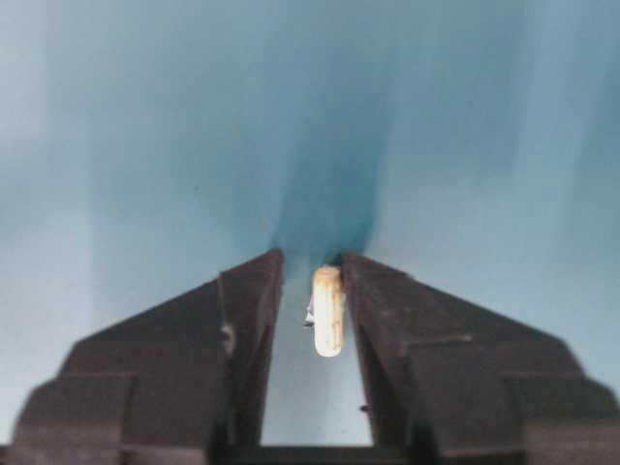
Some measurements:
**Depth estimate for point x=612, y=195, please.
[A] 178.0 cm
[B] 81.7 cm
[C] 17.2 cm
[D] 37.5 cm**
C

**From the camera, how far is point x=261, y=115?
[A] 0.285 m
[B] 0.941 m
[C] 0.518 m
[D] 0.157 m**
D

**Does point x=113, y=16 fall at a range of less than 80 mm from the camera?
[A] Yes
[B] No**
B

